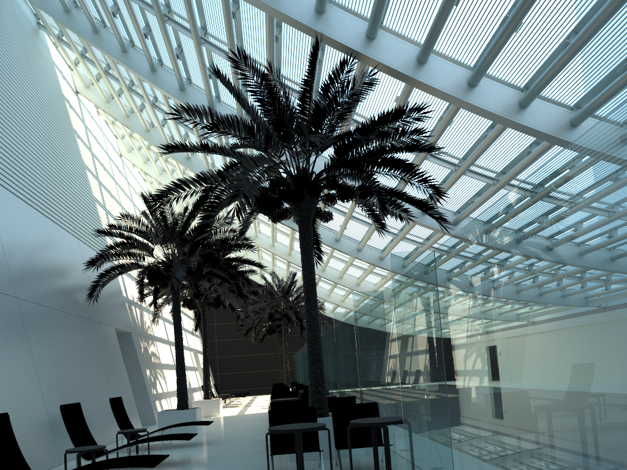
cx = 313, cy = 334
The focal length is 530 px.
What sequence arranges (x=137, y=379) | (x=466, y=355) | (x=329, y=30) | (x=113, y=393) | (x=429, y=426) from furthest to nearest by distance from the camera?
(x=137, y=379), (x=113, y=393), (x=329, y=30), (x=429, y=426), (x=466, y=355)

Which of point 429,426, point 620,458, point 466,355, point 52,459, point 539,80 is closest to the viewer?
point 620,458

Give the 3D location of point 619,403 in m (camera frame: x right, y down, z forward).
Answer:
(1.67, 0.38, 2.92)

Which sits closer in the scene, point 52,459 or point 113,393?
point 52,459

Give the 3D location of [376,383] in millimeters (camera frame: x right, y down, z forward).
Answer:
(1027, 797, 8653)

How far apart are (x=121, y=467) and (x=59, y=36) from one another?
17.8 m

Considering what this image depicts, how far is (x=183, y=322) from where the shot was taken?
31.8 metres

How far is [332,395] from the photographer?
1345 cm

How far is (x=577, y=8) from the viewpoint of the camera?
29599mm

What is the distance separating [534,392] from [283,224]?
1819 centimetres

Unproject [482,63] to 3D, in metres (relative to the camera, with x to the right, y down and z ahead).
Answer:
(2.71, -4.35, 8.56)

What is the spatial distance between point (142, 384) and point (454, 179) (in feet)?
39.5

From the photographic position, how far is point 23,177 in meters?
12.4

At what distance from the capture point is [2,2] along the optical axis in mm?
14728

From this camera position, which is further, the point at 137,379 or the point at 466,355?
the point at 137,379

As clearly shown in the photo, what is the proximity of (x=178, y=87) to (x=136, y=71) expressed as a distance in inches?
48.2

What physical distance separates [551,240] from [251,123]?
5819 millimetres

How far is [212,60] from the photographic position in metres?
13.3

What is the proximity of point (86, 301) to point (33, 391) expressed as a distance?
5.11m

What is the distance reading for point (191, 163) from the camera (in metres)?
21.0

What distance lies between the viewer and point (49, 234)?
13076 millimetres

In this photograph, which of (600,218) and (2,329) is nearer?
(600,218)

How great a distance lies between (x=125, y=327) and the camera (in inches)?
700
